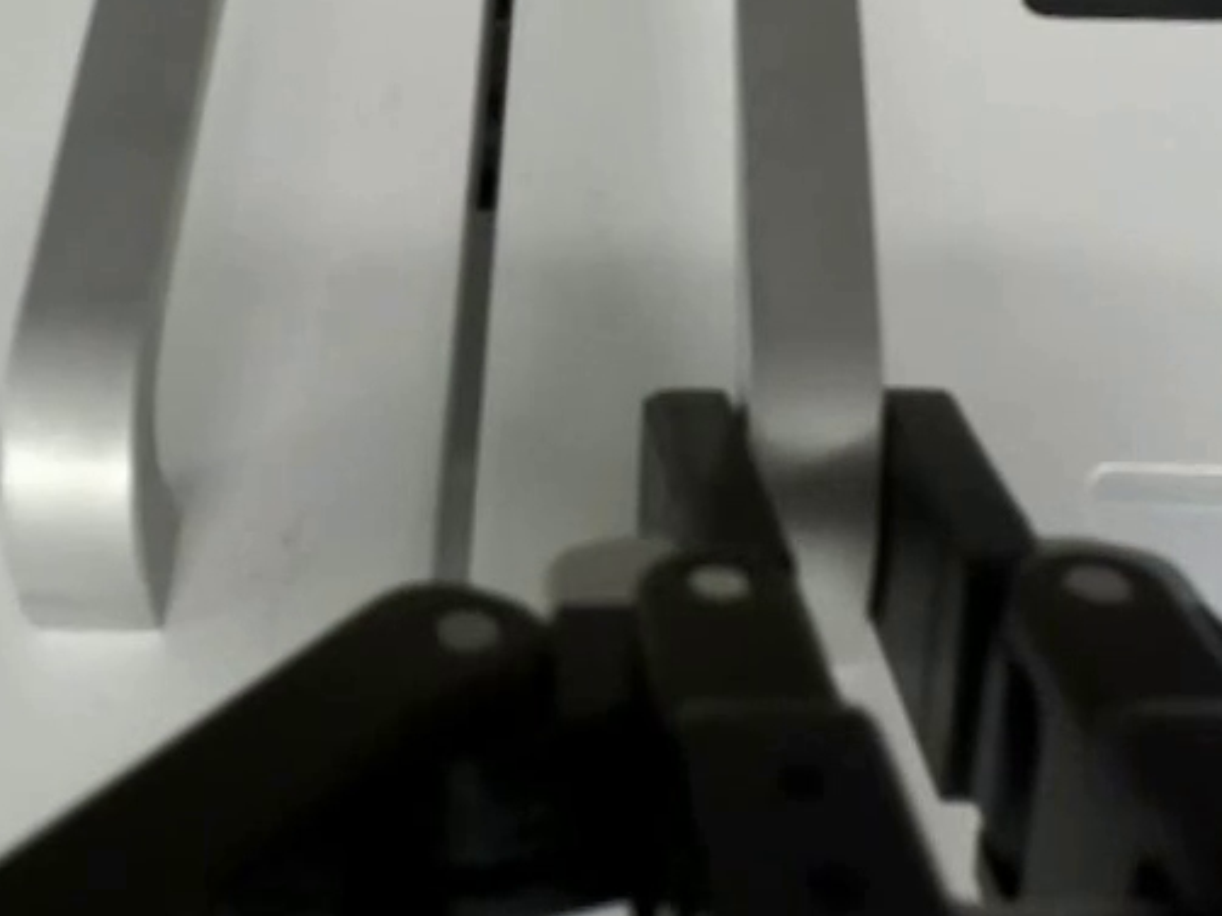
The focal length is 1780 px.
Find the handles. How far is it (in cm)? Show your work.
Pixel: (805, 83)
Edges: (736, 204), (869, 198)
Span in the image = √((869 - 736)² + (204 - 198)²) = 133 px
True span ≈ 1.3 cm
Distance from the camera = focal length · true span / span in the image = 1780 · 1.3 / 133 = 17.4 cm
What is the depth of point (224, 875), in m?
0.095
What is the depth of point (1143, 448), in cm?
18.3
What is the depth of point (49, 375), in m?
0.166
